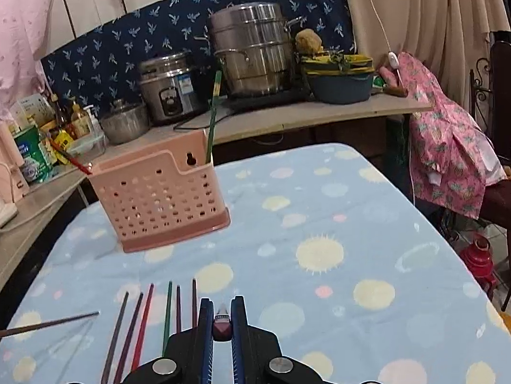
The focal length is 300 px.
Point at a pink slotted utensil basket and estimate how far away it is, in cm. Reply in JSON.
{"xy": [159, 205], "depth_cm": 43.5}
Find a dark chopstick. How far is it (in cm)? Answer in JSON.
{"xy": [223, 326], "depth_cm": 11.3}
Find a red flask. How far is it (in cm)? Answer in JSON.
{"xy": [479, 263], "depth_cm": 70.4}
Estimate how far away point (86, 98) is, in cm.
124.1
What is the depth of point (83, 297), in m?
0.413
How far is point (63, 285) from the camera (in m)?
0.454
